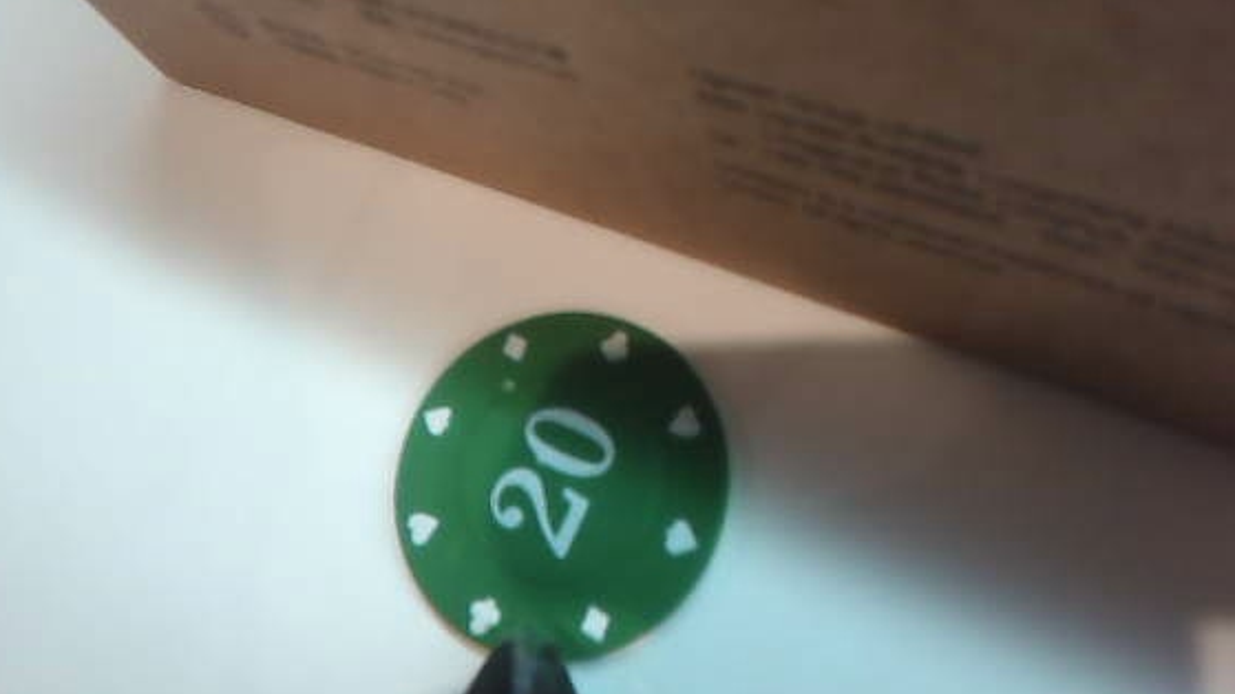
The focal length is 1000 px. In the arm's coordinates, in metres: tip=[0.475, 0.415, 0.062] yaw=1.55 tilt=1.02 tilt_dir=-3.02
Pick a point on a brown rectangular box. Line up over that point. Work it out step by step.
Brown rectangular box: at (787, 62)
Going straight down, the gripper lands at: (563, 657)
Gap right in the picture ≈ 0.030 m
Gap up in the picture ≈ 0.037 m
Picture right, in the arm's axes = (cos(yaw), sin(yaw)) = (cos(1.55), sin(1.55)) = (0.021, 1.000)
Picture up, in the arm's axes = (-sin(yaw), cos(yaw)) = (-1.000, 0.021)
Move = gap right × picture right + gap up × picture up = 0.030 × (0.021, 1.000) + 0.037 × (-1.000, 0.021) = (-0.036, 0.031) m
New position = tip + move = (0.475, 0.415) + (-0.036, 0.031) = (0.439, 0.446) m
Length of the move = √((-0.036)² + 0.031²) = 0.048 m
Already lined up (within 0.02 m)? 0.048 ≥ 0.02, so no
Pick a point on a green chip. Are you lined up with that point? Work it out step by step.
Green chip: at (560, 482)
Going straight down, the gripper lands at: (563, 657)
Gap right in the picture ≈ -0.001 m
Gap up in the picture ≈ 0.018 m
Picture right, in the arm's axes = (cos(yaw), sin(yaw)) = (cos(1.55), sin(1.55)) = (0.021, 1.000)
Picture up, in the arm's axes = (-sin(yaw), cos(yaw)) = (-1.000, 0.021)
Move = gap right × picture right + gap up × picture up = -0.001 × (0.021, 1.000) + 0.018 × (-1.000, 0.021) = (-0.018, -0.001) m
New position = tip + move = (0.475, 0.415) + (-0.018, -0.001) = (0.457, 0.414) m
Length of the move = √((-0.018)² + (-0.001)²) = 0.018 m
Lined up (within 0.02 m)? 0.018 < 0.02, so yes
